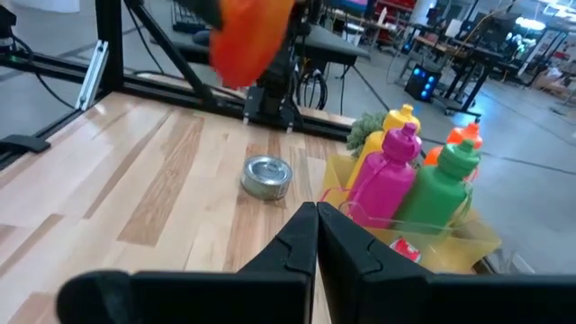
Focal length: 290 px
Query: Depth check: is the small tin can seen at (267, 175) in front of pixel (509, 243) from the camera's point of view?
Result: Yes
Query: Compare the depth of pixel (536, 154) and pixel (253, 148); which is closer to the camera?
Result: pixel (253, 148)
Query: Along the camera's optical axis, how much farther is pixel (408, 77) than pixel (285, 149) (m)? Number only.
Result: 4.65
Query: So how far away from us is pixel (80, 15) in this picture (m)? Number only.
Result: 3.95
